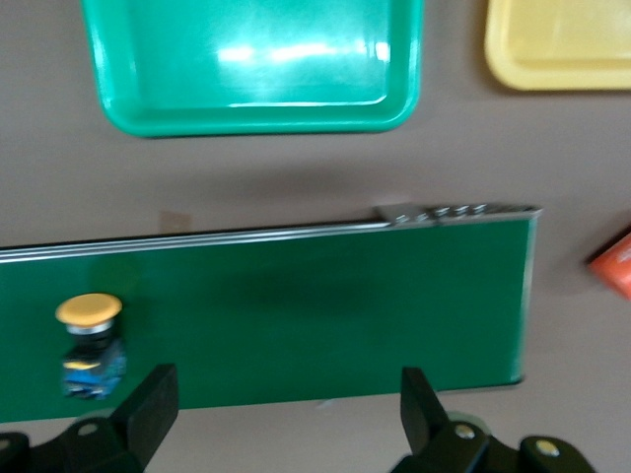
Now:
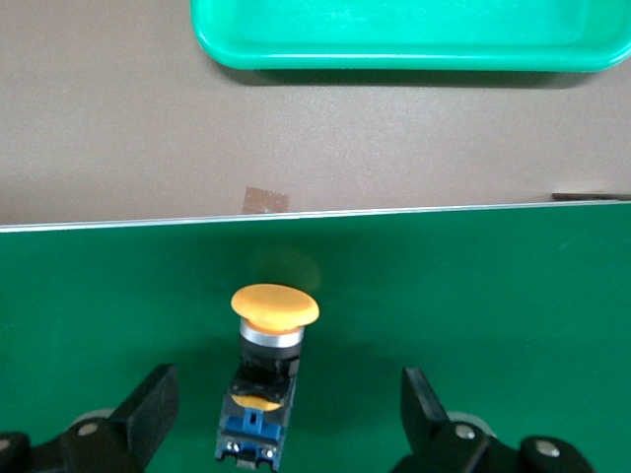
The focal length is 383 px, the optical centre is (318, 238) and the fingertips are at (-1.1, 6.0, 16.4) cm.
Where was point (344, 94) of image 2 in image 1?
[220, 145]
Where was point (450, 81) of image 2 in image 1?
[291, 134]
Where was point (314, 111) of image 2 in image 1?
[200, 158]
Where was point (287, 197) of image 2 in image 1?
[190, 216]
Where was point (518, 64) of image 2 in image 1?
[330, 128]
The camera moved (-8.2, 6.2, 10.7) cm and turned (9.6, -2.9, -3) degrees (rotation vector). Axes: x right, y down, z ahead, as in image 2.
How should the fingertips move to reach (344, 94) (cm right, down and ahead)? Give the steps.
In image 1: (220, 145)
Lens distortion: small
With the camera's turn undone = (220, 145) rotated by (-9.6, 2.9, 3) degrees = (246, 207)
Parallax in y = 207 - 94 = 113 px
Pixels from centre = 207 - 238 = -31 px
Depth = (focal length × move down - pixels from centre × move ahead) / parallax = (383 × 6.2 - (-31) × 10.7) / 113 = (2374.6 - (-331.7)) / 113 = 2706.3 / 113 = 23.9 cm
Right of the camera = (x - centre x) × depth / focal length = (344 - 318) × 23.9 / 383 = 1.6 cm
Down from the camera = (y - centre y) × depth / focal length = (94 - 238) × 23.9 / 383 = -9.0 cm
From the fingertips = (right, down, depth) - fingertips = (1.6, -9.0, 23.9) - (-1.1, 6.0, 16.4) = (2.7, -15.0, 7.5) cm
Would the fingertips close on that exact spot? no
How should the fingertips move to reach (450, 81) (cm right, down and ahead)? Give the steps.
In image 1: (291, 134)
Lens distortion: small
With the camera's turn undone = (291, 134) rotated by (-9.6, 2.9, 3) degrees = (315, 200)
Parallax in x = 315 - 450 = -135 px
Pixels from centre = 315 - 318 = -3 px
Depth = (focal length × move right - pixels from centre × move ahead) / parallax = (383 × (-8.2) - (-3) × 10.7) / (-135) = (-3140.6 - (-32.1)) / (-135) = -3108.5 / (-135) = 23.0 cm
Right of the camera = (x - centre x) × depth / focal length = (450 - 318) × 23.0 / 383 = 7.9 cm
Down from the camera = (y - centre y) × depth / focal length = (81 - 238) × 23.0 / 383 = -9.4 cm
From the fingertips = (right, down, depth) - fingertips = (7.9, -9.4, 23.0) - (-1.1, 6.0, 16.4) = (9.0, -15.4, 6.6) cm
Would the fingertips close on that exact spot? no
